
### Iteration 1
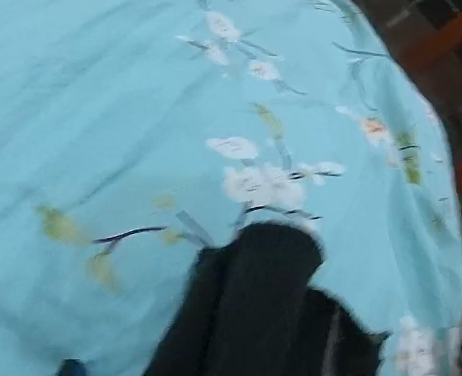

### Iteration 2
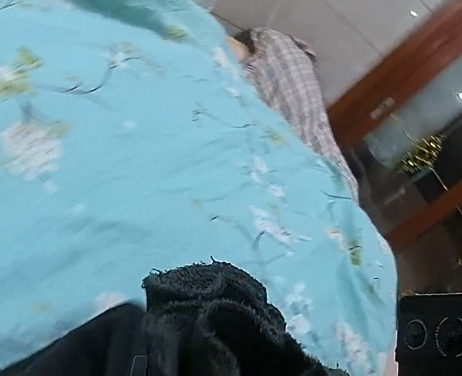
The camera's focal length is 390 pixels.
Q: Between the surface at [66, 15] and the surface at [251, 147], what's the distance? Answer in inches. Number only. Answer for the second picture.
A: 11.7
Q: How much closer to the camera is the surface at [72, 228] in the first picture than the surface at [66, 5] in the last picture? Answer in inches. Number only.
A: 12.4
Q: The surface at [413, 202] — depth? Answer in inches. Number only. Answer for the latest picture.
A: 90.6
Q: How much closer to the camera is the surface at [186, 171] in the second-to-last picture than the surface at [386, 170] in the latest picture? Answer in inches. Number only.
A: 89.0
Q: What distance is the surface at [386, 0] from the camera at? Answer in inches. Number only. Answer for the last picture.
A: 65.0
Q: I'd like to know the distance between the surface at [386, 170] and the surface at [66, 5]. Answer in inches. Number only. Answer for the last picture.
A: 92.0
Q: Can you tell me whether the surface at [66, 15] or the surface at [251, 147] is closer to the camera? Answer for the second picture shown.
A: surface at [66, 15]
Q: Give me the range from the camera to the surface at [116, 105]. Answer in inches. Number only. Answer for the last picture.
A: 13.9
